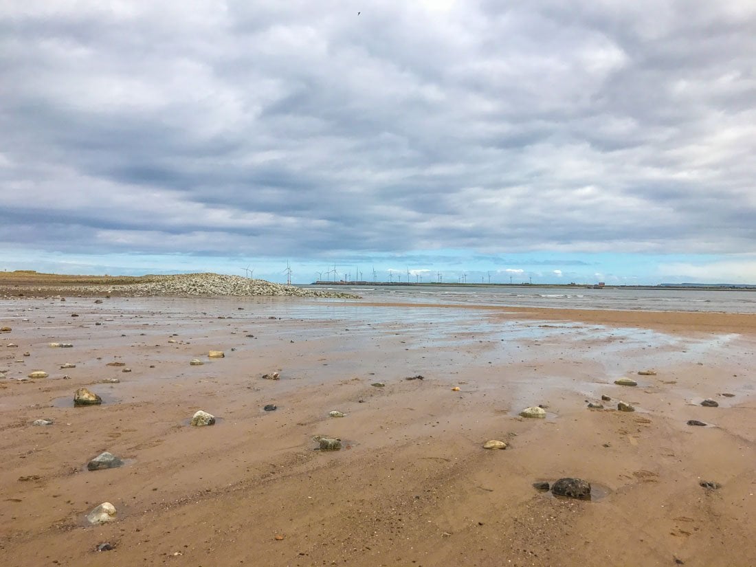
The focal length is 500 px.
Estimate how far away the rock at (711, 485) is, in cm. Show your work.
Opposite edges: (699, 483), (721, 487)
Physical span: about 22.7 cm
Span in pixels = sqrt((721 - 699)^2 + (487 - 483)^2) = 22 px
Distance from the camera = focal length * physical span / span in pixels = 500 * 22.7 / 22 = 515.9 cm
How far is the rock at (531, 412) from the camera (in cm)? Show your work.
Opposite edges: (519, 413), (546, 413)
Physical span: about 40.9 cm
Span in pixels = 546 - 519 = 27 px
Distance from the camera = focal length * physical span / span in pixels = 500 * 40.9 / 27 = 757.4 cm
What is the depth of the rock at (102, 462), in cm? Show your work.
Opposite edges: (86, 466), (122, 461)
Physical span: about 38.6 cm
Span in pixels = sqrt((122 - 86)^2 + (466 - 461)^2) = 36 px
Distance from the camera = focal length * physical span / span in pixels = 500 * 38.6 / 36 = 536.1 cm
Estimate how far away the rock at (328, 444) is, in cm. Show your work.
Opposite edges: (318, 443), (341, 443)
Physical span: about 28.0 cm
Span in pixels = 341 - 318 = 23 px
Distance from the camera = focal length * physical span / span in pixels = 500 * 28.0 / 23 = 608.7 cm
